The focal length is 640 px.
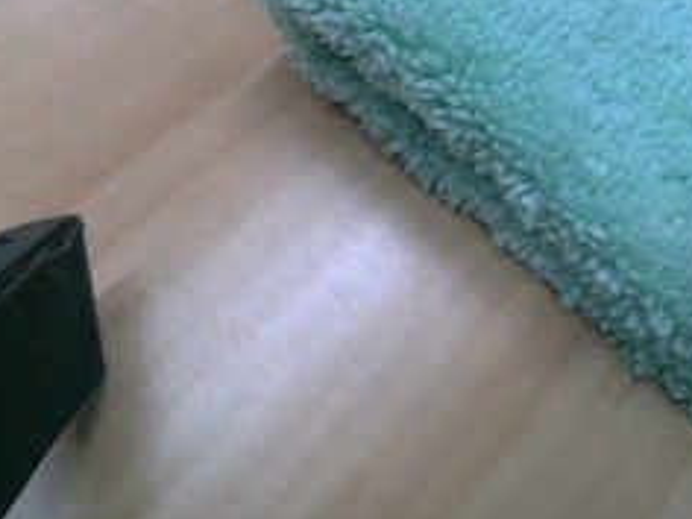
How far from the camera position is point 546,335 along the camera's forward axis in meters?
0.099

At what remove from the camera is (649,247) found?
83 mm

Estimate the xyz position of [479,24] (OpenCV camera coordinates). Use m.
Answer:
(0.019, -0.033, 0.089)

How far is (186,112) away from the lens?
11.4 centimetres

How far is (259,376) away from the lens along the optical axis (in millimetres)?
96

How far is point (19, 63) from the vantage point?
0.385 feet

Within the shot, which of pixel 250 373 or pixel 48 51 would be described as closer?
pixel 250 373

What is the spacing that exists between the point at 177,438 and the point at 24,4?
0.293ft

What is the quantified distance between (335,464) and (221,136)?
0.059 metres

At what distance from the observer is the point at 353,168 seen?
11.0cm

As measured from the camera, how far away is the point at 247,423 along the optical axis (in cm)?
9.3

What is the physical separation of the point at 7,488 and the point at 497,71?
78mm

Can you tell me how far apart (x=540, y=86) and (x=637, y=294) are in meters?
0.032

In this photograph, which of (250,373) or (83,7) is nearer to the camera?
(250,373)

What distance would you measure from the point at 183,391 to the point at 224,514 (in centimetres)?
1.8

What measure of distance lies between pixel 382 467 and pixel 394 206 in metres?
0.042

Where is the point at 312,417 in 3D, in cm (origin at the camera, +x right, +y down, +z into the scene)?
(-0.5, 2.3, 9.4)

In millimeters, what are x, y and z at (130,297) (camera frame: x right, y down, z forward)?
(-34, 6, 100)

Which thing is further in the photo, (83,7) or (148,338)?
(83,7)

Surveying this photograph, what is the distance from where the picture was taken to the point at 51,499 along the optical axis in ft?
0.292

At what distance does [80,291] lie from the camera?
80 millimetres
